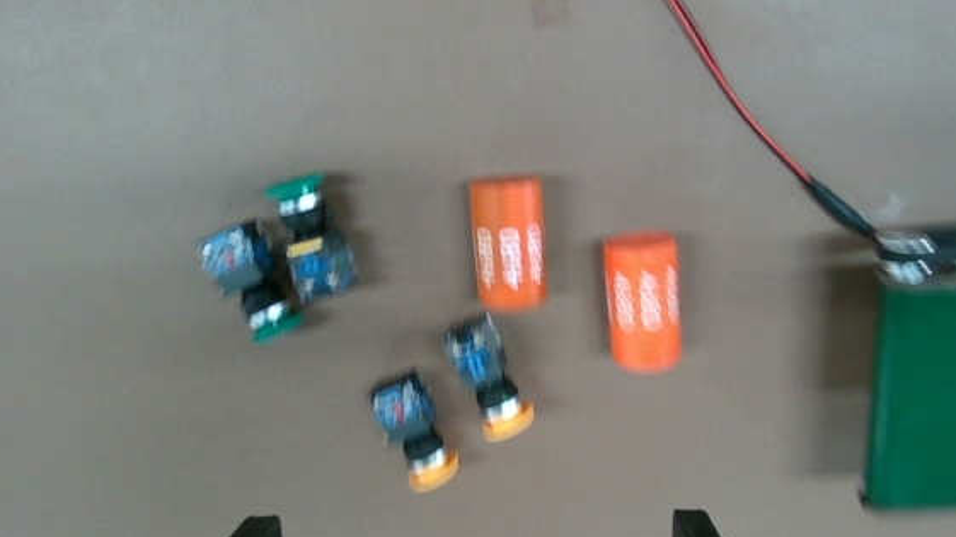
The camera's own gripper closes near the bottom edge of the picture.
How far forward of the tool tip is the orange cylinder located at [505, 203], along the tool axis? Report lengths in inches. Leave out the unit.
9.8
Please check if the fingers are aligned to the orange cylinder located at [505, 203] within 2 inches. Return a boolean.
False
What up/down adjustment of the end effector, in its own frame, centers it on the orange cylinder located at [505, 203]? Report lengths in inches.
3.4 up
